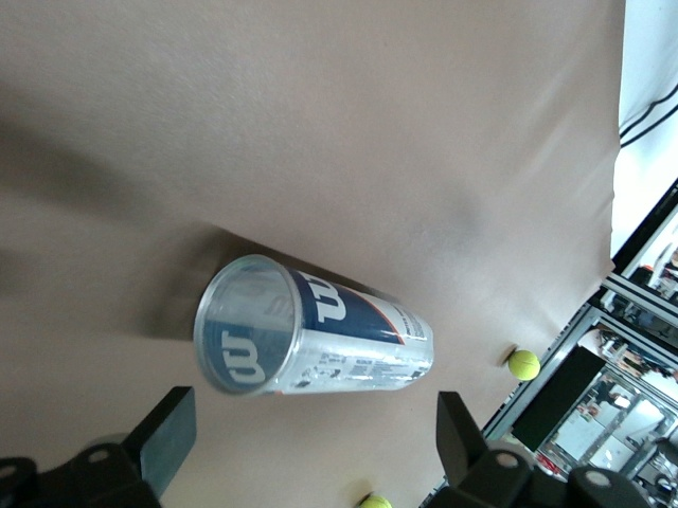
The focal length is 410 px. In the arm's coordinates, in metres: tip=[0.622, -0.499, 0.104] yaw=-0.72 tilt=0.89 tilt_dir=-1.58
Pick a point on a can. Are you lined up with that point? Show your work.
Can: pixel (314, 339)
Spot straight below the gripper: (194, 267)
Offset right in the picture ≈ 0.032 m
Offset up in the picture ≈ -0.025 m
Picture right, in the arm's axes = (cos(yaw), sin(yaw)) = (cos(-0.72), sin(-0.72)) = (0.752, -0.659)
Picture up, in the arm's axes = (-sin(yaw), cos(yaw)) = (0.659, 0.752)
Move = offset right × picture right + offset up × picture up = 0.032 × (0.752, -0.659) + (-0.025) × (0.659, 0.752) = (0.008, -0.040) m
Goal = tip + move = (0.622, -0.499) + (0.008, -0.040) = (0.630, -0.539) m
Length of the move = √(0.008² + (-0.040)²) = 0.041 m
Lined up (within 0.02 m)? 0.041 ≥ 0.02, so no
